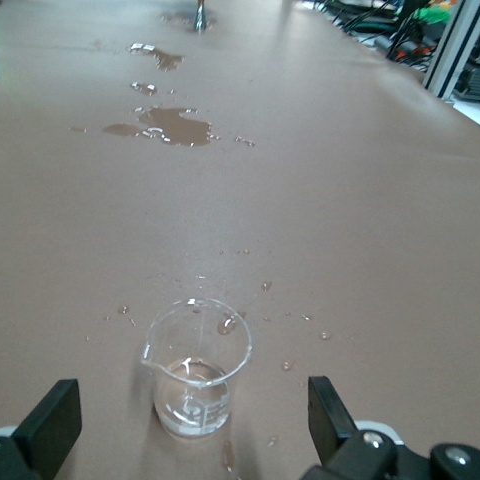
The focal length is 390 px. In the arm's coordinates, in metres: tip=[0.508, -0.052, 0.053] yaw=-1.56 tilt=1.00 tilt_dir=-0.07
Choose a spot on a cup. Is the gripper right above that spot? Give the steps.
Cup: at (197, 347)
Spot straight below the gripper: (188, 445)
Error right in the image ≈ 0.004 m
Error up in the image ≈ 0.062 m
Image right, in the arm's axes = (cos(yaw), sin(yaw)) = (cos(-1.56), sin(-1.56)) = (0.011, -1.000)
Image up, in the arm's axes = (-sin(yaw), cos(yaw)) = (1.000, 0.011)
Move = error right * image right + error up * image up = 0.004 * (0.011, -1.000) + 0.062 * (1.000, 0.011) = (0.062, -0.003) m
Goal = tip + move = (0.508, -0.052) + (0.062, -0.003) = (0.570, -0.055) m
Distance to move = sqrt(0.062^2 + (-0.003)^2) = 0.062 m
Lined up (within 0.02 m)? 0.062 >= 0.02, so no
